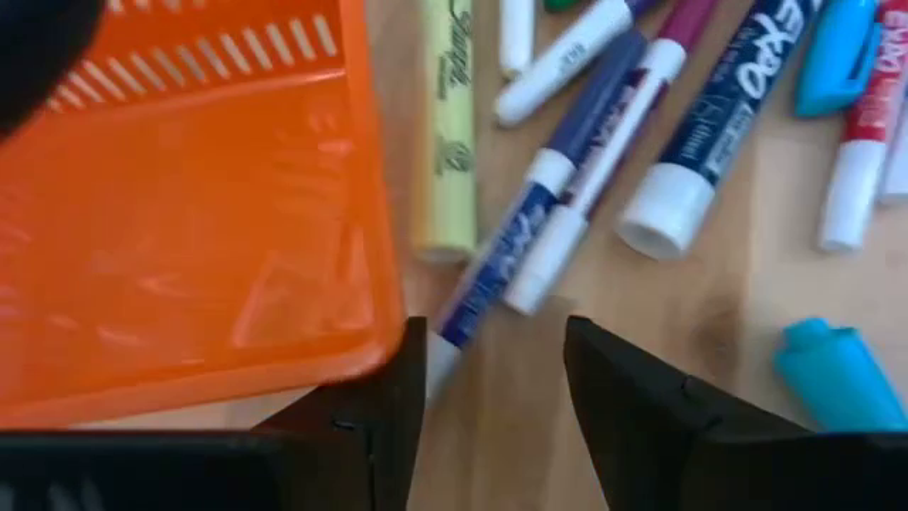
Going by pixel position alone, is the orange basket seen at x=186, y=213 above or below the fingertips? In the frame, the orange basket seen at x=186, y=213 is above the fingertips.
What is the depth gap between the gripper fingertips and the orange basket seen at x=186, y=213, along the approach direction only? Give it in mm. Looks like 41 millimeters.
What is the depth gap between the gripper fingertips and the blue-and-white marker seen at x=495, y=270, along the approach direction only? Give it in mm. Looks like 18 millimeters.
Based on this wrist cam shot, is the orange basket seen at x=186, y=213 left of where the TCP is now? yes
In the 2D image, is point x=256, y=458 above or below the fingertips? In the 2D image, point x=256, y=458 is below the fingertips.
